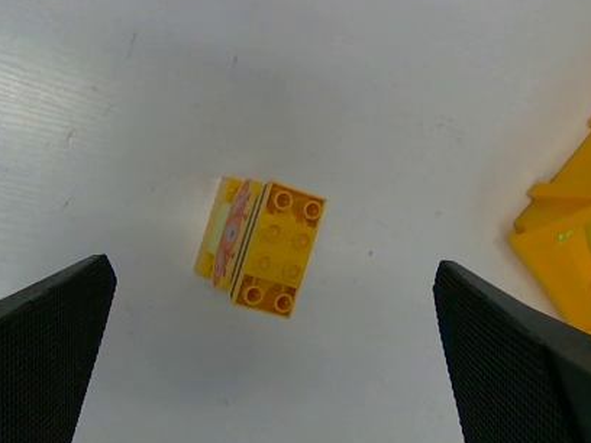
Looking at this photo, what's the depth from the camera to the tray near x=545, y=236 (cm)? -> approximately 41.5 centimetres
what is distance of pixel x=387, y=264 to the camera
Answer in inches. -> approximately 16.5 inches
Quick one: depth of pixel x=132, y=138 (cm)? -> approximately 34.5 centimetres
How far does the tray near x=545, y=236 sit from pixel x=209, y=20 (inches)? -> approximately 11.1 inches
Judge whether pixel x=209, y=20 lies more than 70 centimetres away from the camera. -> no
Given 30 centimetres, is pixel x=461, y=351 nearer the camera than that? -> yes
